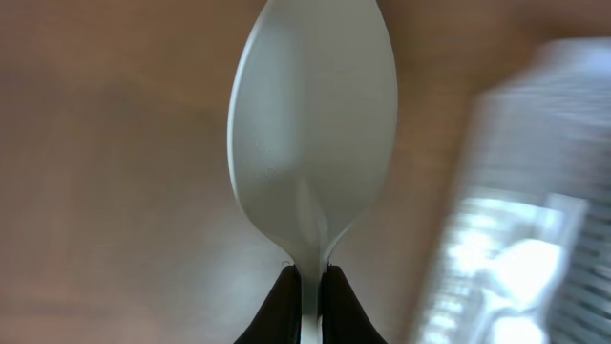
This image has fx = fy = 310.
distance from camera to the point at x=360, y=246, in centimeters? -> Maybe 27 centimeters.
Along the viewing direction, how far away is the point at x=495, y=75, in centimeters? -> Its depth is about 26 centimeters.
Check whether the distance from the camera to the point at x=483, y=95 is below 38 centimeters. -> Yes
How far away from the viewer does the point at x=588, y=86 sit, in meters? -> Roughly 0.25 meters.
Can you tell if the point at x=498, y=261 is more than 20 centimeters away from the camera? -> Yes
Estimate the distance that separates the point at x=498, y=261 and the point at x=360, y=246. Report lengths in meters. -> That's roughly 0.12 meters.
